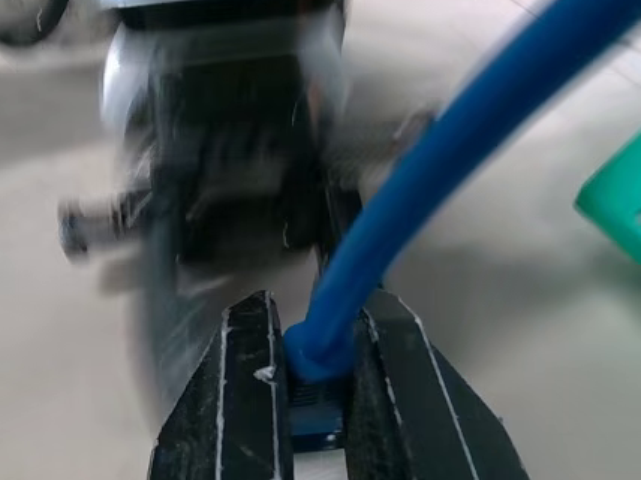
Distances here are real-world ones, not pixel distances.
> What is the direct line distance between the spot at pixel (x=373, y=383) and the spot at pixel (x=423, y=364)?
0.7 centimeters.
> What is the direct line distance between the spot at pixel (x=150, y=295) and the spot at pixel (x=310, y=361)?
6.4 centimeters.
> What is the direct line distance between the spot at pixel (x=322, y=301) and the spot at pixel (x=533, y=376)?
9.2 centimeters.
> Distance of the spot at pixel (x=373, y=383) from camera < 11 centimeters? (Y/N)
Y.
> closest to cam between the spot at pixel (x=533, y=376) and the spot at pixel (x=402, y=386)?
The spot at pixel (x=402, y=386).
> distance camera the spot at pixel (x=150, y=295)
12.8 centimeters.
